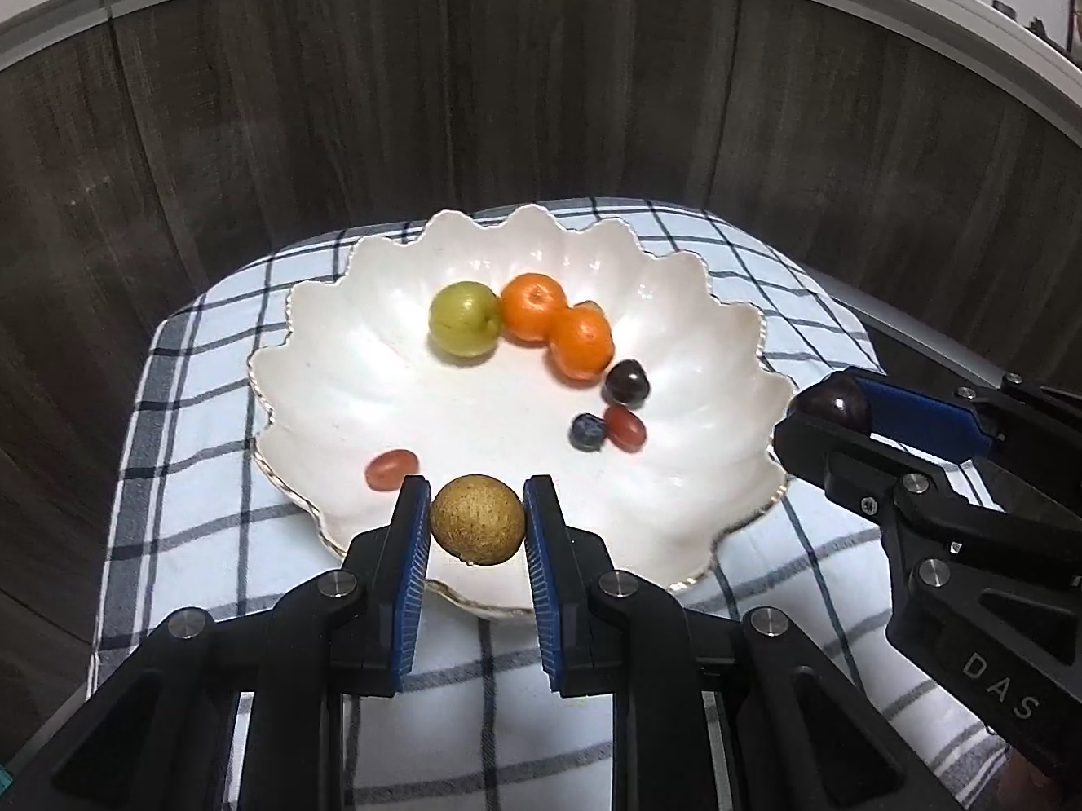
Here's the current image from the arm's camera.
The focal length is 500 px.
If a depth map placed the green fruit at 464,319 at the distance where the small brown speckled fruit at 479,520 really is, would the mapped distance for the green fruit at 464,319 be too high or too low?
=> too low
If fog creeps into the image from the top edge, which of the green fruit at 464,319 or the small brown speckled fruit at 479,520 is swallowed first?
=> the green fruit
If I exchange the positions of the green fruit at 464,319 and the dark plum at 627,381, which way does the green fruit at 464,319 travel in this photo, right or left?
=> right
To set a cup down as far from the scalloped white bowl at 320,331 as possible, which side of the image should it go on, right or left?
=> right
Suppose the picture is spun 180°: on which side of the green fruit at 464,319 does the dark plum at 627,381 land, left or right?
=> left
